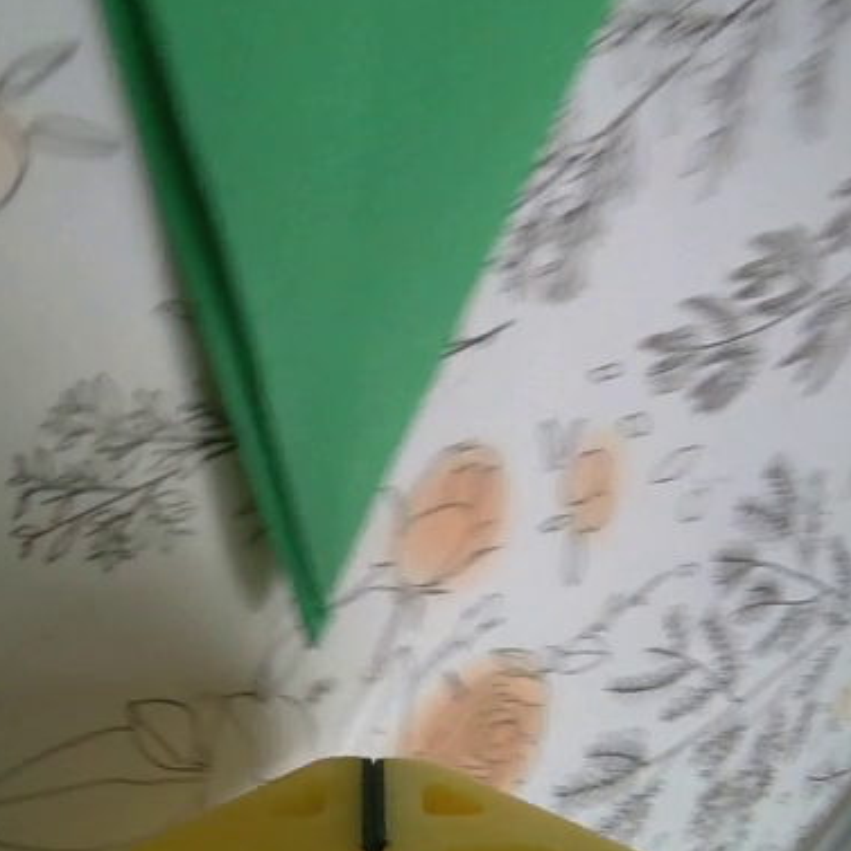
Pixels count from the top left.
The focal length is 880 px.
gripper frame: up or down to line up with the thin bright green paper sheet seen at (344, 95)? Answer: up
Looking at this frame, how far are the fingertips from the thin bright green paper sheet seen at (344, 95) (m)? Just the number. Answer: 0.071
